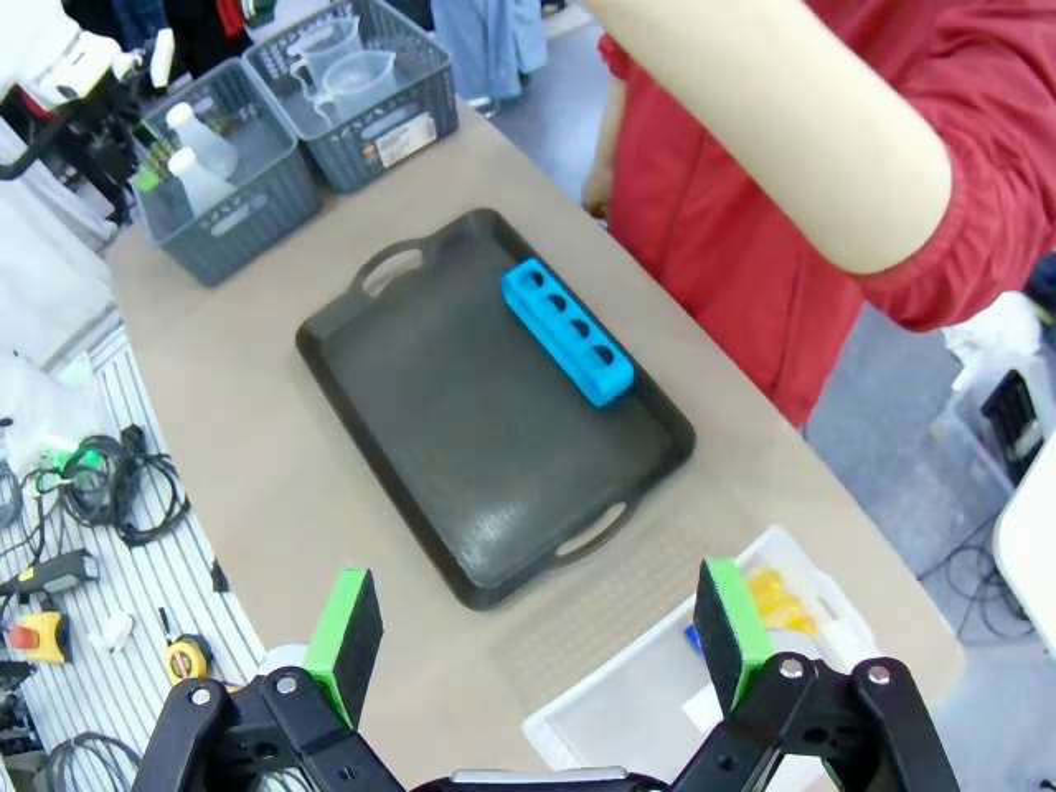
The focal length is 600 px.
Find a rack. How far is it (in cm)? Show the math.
Location: (566, 332)
Edge pixels: (513, 268), (621, 393)
Size in pixels = sqrt((621 - 513)^2 + (393 - 268)^2) = 165 px
Physical size ≈ 17.7 cm
Distance = focal length * physical size / size in pixels = 600 * 17.7 / 165 = 64.4 cm
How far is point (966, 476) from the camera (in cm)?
140.7
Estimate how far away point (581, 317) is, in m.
0.60
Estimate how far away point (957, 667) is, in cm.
49.0
